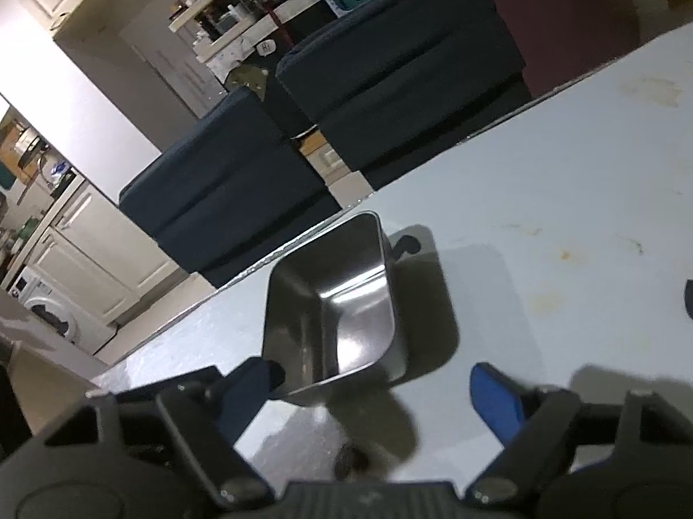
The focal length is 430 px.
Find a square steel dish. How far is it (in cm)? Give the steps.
Location: (333, 326)
Edge pixels: (266, 319), (393, 299)
Size in the image = sqrt((393 - 266)^2 + (319 - 299)^2) = 129 px
Actual size: about 9.3 cm
Depth = focal length * actual size / size in the image = 430 * 9.3 / 129 = 31.0 cm
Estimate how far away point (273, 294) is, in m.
0.307
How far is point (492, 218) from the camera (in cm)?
29.8
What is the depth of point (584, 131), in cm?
29.6
